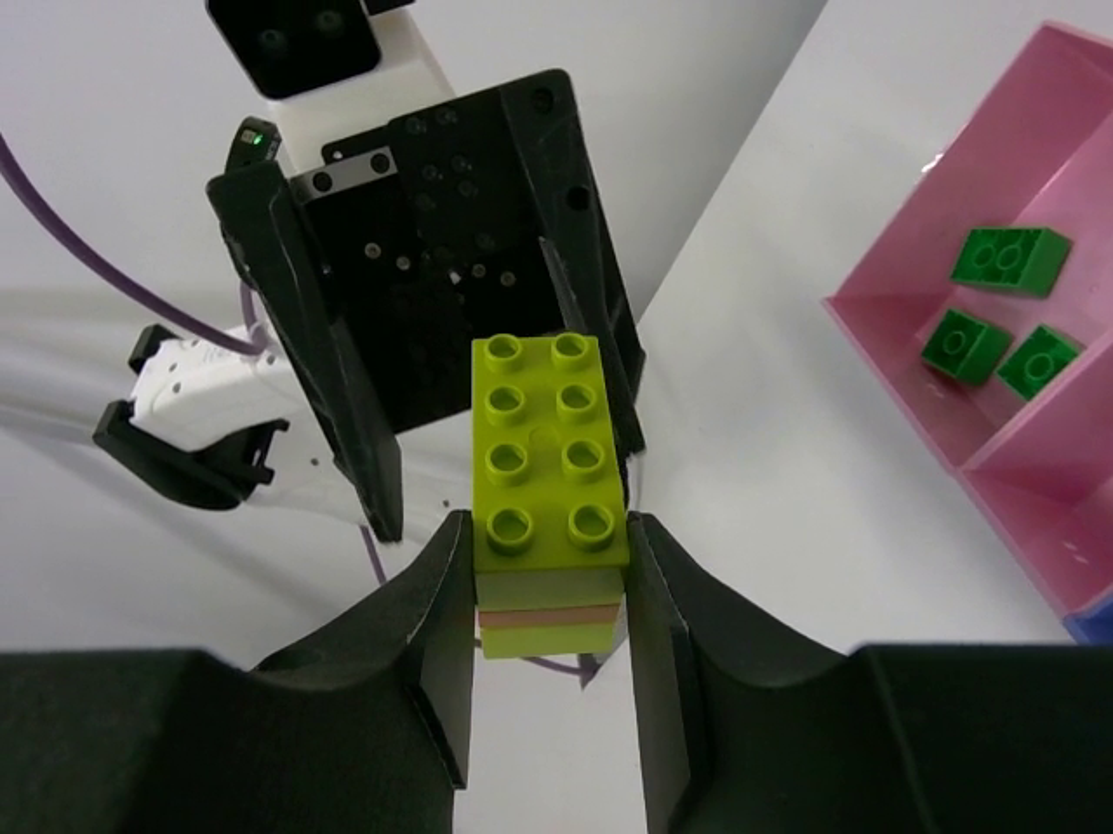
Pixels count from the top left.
Whats the length of the yellow-green lego near [546, 485]
(in mm)
=> 64
How wide does the yellow-green lego near [546, 485] measure, in mm?
=> 31
what's the real distance the yellow-green lego near [546, 485] to the narrow pink bin near [1030, 164]
(in mm)
=> 366
For the yellow-green lego near [546, 485] and the narrow pink bin, which is farther from the camera?
=> narrow pink bin
